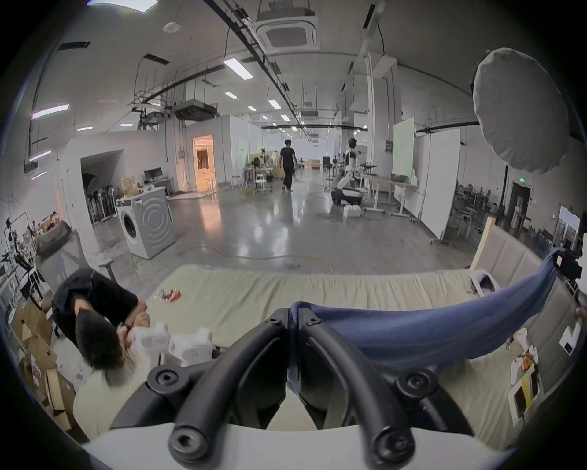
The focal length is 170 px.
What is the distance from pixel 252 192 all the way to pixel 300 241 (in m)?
3.53

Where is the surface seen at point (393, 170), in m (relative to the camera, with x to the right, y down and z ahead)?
(2.442, -1.607, 3.621)

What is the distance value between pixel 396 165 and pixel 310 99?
4.69m

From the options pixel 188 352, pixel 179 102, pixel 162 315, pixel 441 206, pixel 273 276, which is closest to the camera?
pixel 188 352

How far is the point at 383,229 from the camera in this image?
2639 mm

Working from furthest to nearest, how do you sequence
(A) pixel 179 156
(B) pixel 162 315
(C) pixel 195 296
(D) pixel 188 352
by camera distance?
(A) pixel 179 156 → (C) pixel 195 296 → (B) pixel 162 315 → (D) pixel 188 352

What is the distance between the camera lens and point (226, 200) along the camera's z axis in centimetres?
451.4

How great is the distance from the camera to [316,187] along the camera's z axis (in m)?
5.54

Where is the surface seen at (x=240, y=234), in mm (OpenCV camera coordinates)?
(-801, -19, 2540)

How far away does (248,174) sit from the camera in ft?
19.48

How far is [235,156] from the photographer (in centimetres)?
595.7

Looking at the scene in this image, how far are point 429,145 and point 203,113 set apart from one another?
6.85 meters

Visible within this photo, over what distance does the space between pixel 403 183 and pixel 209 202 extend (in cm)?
482.7

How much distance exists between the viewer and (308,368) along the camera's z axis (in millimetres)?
75

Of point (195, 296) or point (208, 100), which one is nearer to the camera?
point (195, 296)

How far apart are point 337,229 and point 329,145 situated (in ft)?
15.46

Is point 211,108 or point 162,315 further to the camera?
point 211,108

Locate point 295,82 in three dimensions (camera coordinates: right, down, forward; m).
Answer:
(0.069, -5.800, 4.878)

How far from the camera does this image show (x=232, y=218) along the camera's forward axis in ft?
10.68

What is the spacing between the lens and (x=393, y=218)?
312.9 centimetres

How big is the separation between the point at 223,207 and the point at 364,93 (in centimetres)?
608.2

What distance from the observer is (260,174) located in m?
5.65

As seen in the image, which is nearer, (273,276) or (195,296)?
(195,296)
